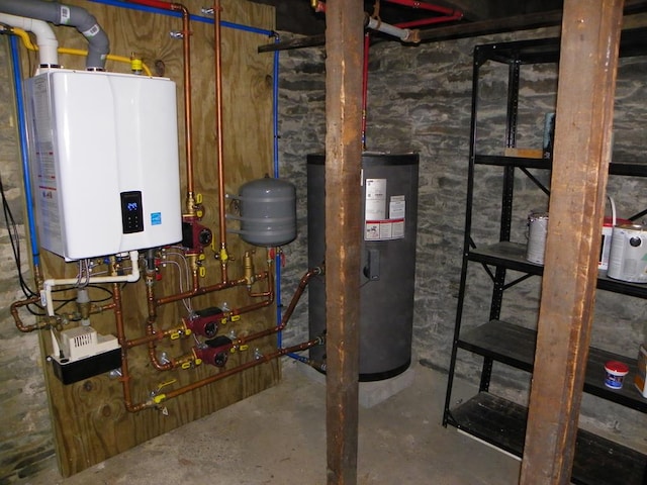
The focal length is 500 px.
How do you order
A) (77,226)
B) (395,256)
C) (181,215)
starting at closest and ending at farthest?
(77,226) < (181,215) < (395,256)

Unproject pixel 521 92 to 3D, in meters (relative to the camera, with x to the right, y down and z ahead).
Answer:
(1.04, -0.79, 2.63)

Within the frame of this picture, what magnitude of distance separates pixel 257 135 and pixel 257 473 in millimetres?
1744

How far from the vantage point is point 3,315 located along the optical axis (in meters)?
2.11

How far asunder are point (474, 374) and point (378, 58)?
207 centimetres

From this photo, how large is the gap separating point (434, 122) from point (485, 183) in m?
0.48

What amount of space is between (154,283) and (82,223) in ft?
1.99

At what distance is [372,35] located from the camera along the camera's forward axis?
2996 mm

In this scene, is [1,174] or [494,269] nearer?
[1,174]

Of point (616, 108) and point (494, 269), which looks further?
point (494, 269)

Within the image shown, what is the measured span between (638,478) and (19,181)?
9.67 ft

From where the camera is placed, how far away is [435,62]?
2.93 metres

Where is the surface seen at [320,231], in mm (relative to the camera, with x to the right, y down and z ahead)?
(-14, -61, 2873)

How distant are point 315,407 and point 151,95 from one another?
1916 mm

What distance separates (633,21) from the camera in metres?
2.26

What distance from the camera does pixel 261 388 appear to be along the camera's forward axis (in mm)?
3104

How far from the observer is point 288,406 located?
2932mm

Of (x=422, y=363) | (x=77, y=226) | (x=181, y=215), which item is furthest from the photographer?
(x=422, y=363)

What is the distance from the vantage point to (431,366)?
3.31m

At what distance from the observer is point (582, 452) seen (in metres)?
2.39

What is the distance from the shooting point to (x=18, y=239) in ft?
6.91

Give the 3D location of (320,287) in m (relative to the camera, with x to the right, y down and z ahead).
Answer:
(-0.01, 0.27, 2.97)

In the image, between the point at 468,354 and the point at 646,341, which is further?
the point at 468,354
